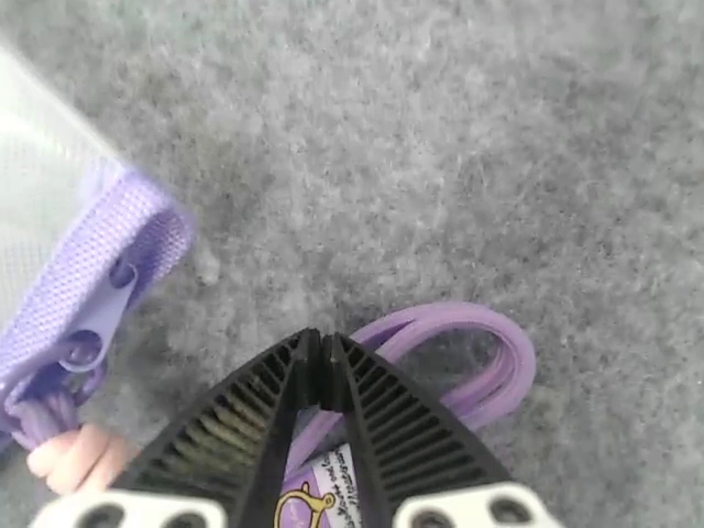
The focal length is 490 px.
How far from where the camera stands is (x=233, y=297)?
136mm

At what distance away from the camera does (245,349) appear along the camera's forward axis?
5.31 inches

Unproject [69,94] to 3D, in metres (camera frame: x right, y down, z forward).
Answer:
(-0.084, -0.049, 0.143)

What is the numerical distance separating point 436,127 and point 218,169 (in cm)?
6.3

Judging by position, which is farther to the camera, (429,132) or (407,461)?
(429,132)

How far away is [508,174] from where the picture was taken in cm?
14.1

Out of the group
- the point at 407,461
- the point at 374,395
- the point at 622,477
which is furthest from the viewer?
the point at 622,477

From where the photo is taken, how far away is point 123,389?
133mm

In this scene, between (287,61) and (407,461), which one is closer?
(407,461)

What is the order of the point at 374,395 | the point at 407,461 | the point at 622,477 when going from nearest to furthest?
the point at 407,461 → the point at 374,395 → the point at 622,477

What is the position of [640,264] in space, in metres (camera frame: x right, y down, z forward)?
(0.077, 0.000, 0.138)

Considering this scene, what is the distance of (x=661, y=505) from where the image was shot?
13.1cm

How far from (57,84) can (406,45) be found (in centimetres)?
10.1

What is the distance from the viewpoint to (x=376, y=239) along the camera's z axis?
13.9cm

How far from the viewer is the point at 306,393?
11.5 cm

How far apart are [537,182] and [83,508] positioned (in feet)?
0.42

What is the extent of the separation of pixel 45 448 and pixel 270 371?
1.80 inches

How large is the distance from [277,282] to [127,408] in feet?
0.17

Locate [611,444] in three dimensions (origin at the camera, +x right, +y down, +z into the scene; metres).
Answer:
(0.066, 0.048, 0.132)

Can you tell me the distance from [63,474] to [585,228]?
0.14 m

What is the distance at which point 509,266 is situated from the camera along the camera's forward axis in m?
0.14

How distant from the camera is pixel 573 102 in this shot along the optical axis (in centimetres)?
14.4
